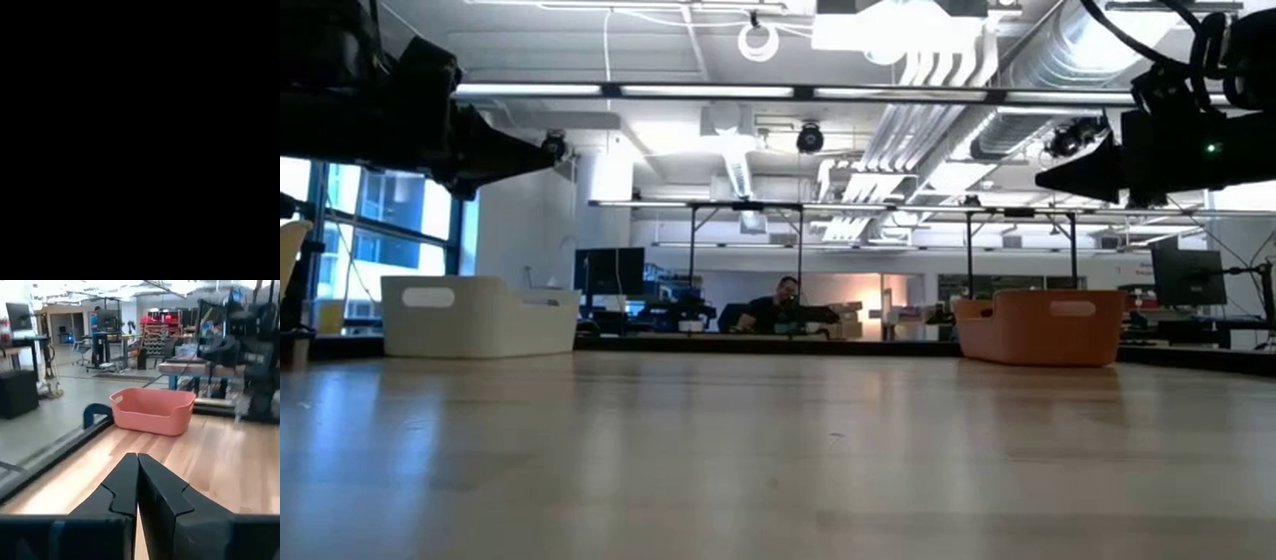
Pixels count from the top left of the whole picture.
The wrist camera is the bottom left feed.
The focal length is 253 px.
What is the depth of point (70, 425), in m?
2.994
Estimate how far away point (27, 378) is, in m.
3.392
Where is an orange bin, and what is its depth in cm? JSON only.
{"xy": [152, 409], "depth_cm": 72.4}
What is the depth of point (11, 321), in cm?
387.7
